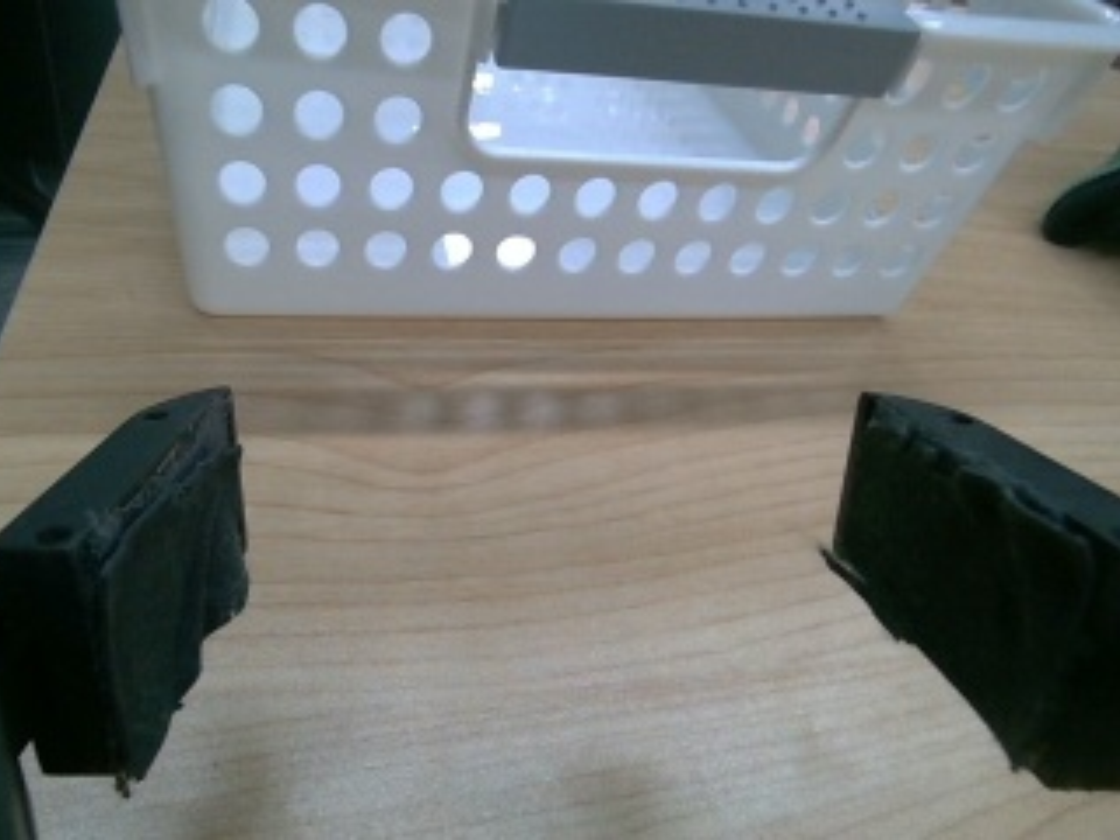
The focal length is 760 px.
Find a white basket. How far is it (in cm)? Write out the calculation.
Pixel: (512, 211)
Edge pixels: (166, 159), (1009, 159)
Span in the image = 1009 - 166 = 843 px
Actual span: about 19.0 cm
Distance from the camera = focal length * actual span / span in the image = 760 * 19.0 / 843 = 17.1 cm
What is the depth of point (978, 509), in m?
0.076
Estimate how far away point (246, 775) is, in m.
0.112
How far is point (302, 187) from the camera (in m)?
0.155
